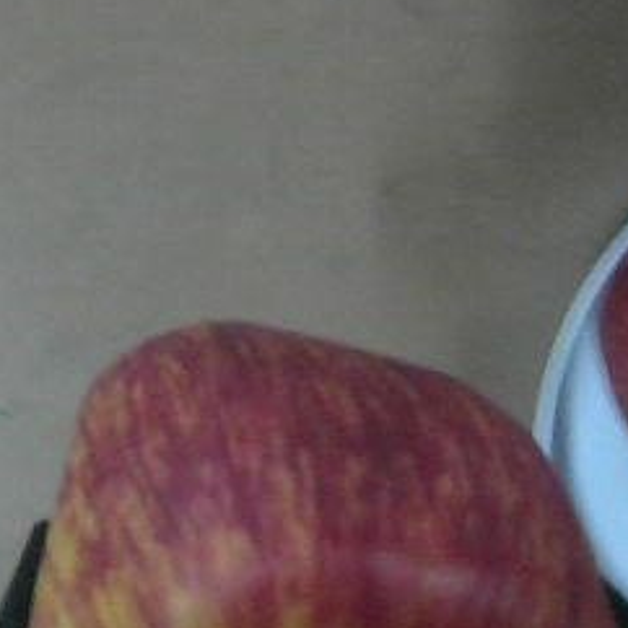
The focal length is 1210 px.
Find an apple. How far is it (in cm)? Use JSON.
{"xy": [317, 561], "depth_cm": 11.1}
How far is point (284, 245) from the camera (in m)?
0.32
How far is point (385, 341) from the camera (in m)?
0.33
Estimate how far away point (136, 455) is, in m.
0.13
